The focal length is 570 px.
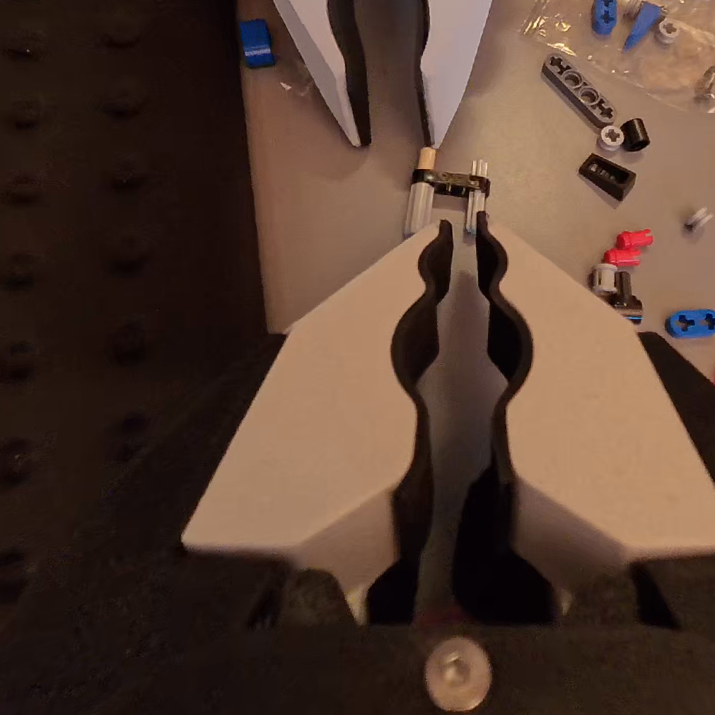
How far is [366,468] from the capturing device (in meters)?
0.075

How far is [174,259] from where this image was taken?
0.148 m

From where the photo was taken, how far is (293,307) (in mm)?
162

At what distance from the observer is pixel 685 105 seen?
0.533ft

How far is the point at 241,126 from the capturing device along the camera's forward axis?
16.8 cm

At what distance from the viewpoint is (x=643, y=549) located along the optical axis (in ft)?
0.203

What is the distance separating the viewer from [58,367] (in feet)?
0.472

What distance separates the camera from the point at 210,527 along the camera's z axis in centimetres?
7.3
